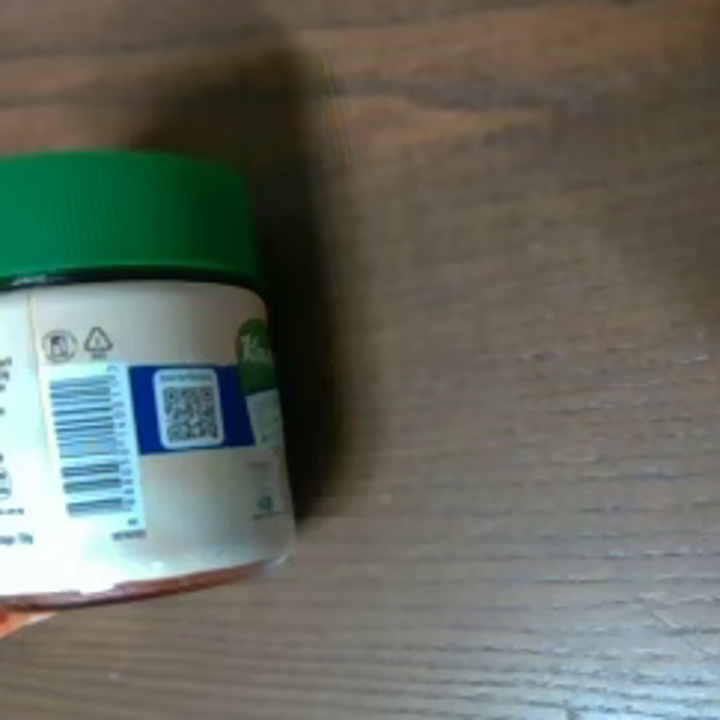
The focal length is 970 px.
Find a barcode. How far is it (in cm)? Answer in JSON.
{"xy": [84, 394], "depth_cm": 17.7}
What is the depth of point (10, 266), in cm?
17.5
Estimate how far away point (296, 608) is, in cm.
23.9
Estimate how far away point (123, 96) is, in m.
0.24
